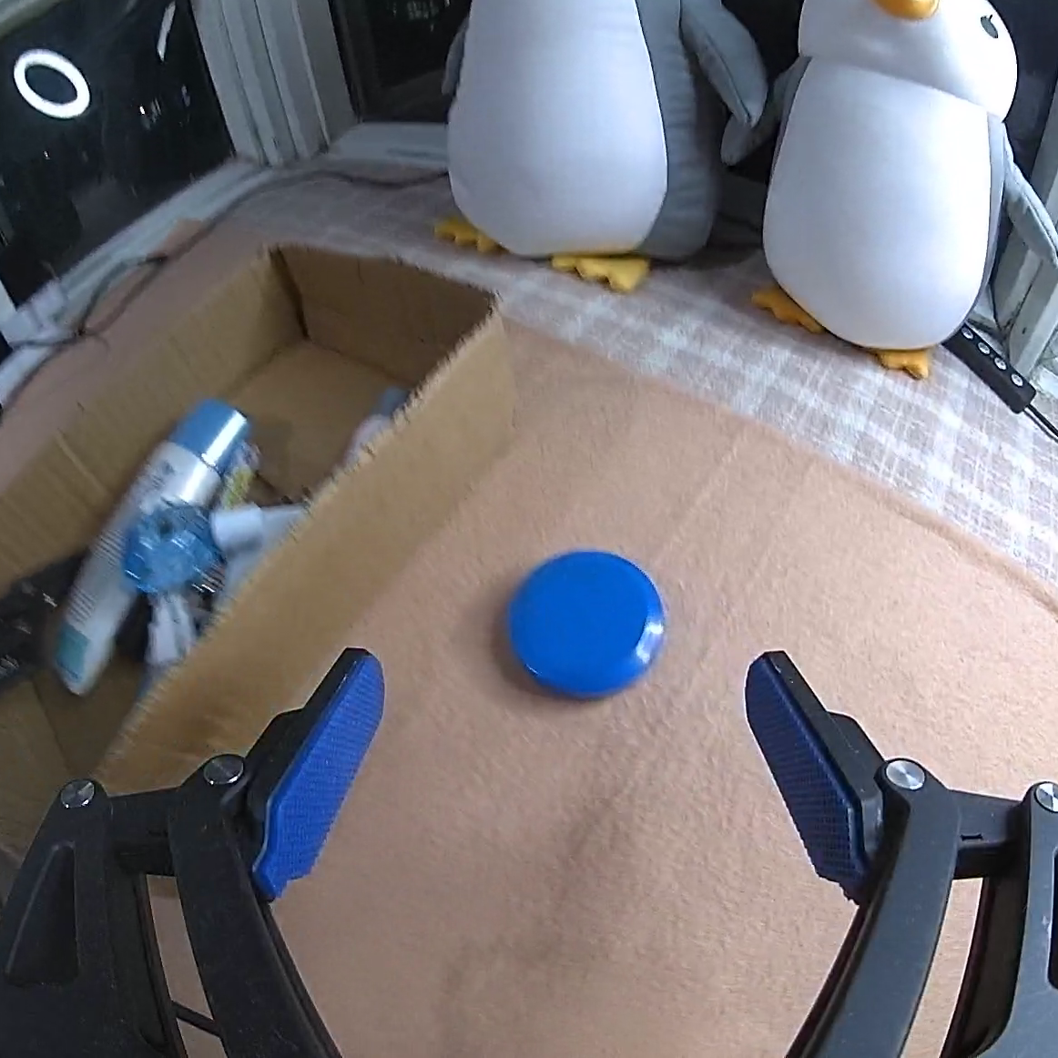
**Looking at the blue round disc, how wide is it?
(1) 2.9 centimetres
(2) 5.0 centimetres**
(2)

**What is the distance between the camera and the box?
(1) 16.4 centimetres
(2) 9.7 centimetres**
(1)

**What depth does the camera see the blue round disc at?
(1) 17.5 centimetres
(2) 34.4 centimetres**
(1)

